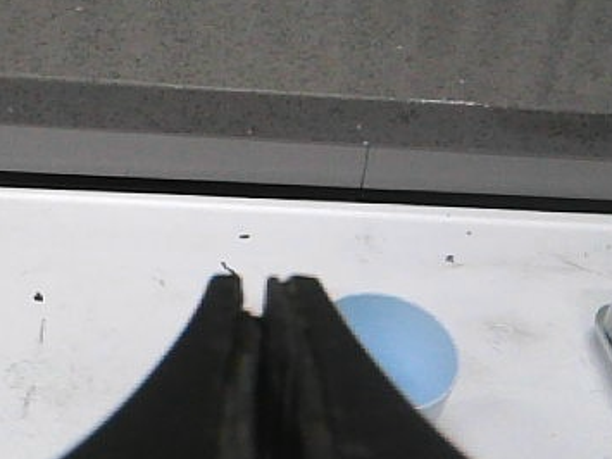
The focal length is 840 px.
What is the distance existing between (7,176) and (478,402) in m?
0.366

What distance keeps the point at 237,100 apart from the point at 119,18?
0.138 m

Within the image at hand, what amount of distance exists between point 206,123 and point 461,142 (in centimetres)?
18.5

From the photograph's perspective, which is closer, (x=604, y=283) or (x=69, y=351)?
(x=69, y=351)

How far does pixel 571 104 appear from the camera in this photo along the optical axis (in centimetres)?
60.7

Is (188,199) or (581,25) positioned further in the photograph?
(581,25)

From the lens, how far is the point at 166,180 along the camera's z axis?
2.078ft

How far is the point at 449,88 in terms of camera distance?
60.8 cm

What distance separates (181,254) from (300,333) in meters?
0.483

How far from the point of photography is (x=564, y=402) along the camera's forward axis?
518 millimetres

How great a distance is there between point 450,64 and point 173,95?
213 millimetres

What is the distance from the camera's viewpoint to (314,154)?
0.620 metres

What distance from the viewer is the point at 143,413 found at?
3.35 inches

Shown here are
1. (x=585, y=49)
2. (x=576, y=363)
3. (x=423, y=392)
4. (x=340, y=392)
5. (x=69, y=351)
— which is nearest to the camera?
(x=340, y=392)

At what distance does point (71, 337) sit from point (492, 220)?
0.320 m

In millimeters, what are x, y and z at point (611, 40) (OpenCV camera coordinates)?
(251, -155, 696)

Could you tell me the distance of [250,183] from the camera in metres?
0.637

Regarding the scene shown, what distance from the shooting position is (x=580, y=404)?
0.519m

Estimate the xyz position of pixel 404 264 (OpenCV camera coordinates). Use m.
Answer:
(0.068, 0.024, 0.598)

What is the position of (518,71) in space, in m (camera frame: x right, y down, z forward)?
(0.161, -0.120, 0.640)

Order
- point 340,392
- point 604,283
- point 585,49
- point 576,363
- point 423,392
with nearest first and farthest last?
point 340,392, point 423,392, point 576,363, point 604,283, point 585,49

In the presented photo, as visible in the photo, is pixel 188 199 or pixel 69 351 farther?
pixel 188 199

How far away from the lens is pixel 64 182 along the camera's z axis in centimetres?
62.5
